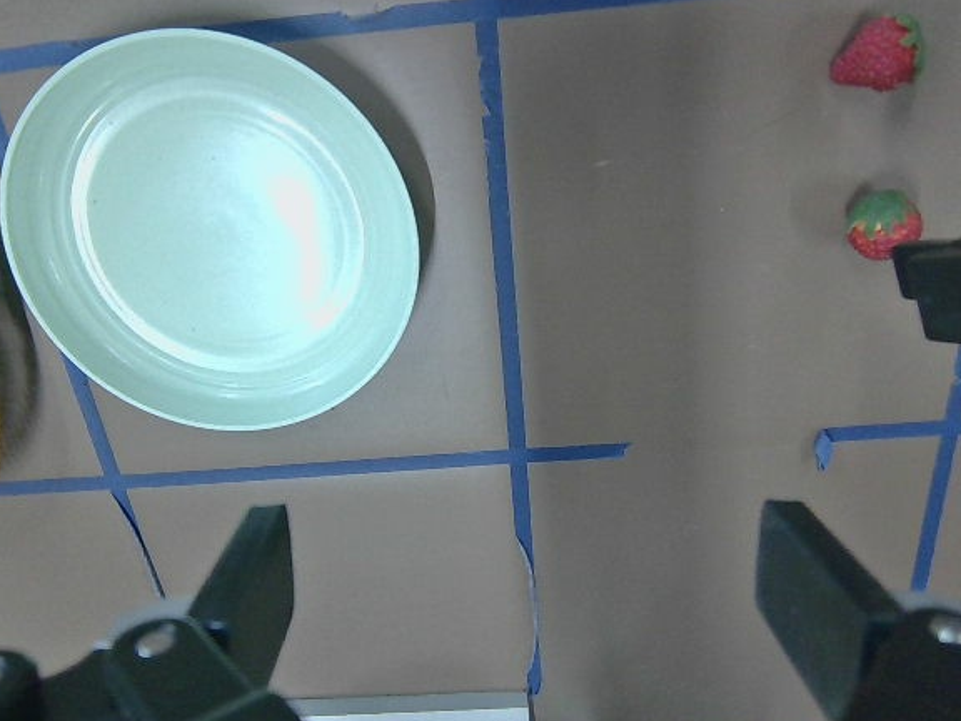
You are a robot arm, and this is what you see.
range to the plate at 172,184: 37.1 cm
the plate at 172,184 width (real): 19.5 cm
